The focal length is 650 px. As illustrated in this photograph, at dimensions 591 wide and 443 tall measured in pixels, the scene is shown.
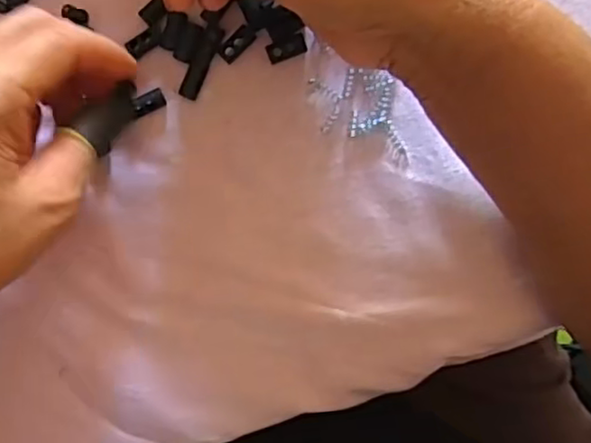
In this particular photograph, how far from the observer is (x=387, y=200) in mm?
303

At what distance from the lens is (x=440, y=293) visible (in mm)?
304

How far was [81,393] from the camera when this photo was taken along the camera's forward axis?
1.020 feet

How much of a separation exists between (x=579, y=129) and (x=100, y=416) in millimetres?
240

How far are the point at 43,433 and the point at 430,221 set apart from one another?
211mm

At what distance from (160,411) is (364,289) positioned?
11.2cm

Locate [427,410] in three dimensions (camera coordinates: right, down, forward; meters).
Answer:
(0.073, 0.108, 0.400)

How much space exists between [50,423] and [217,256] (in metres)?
0.117

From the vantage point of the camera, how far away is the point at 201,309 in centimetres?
30.7

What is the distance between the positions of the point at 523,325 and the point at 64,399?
0.214 metres

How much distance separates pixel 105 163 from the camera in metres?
0.303

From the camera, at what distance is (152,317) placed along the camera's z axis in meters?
0.308

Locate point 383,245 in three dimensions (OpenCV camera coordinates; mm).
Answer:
(39, 10, 304)

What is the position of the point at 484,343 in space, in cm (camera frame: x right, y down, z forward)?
(8.1, 5.2, 30.5)

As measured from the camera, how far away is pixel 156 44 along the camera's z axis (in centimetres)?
29.5

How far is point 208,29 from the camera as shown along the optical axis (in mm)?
294

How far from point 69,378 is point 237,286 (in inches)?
3.72

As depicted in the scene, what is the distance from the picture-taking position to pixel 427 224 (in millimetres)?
303
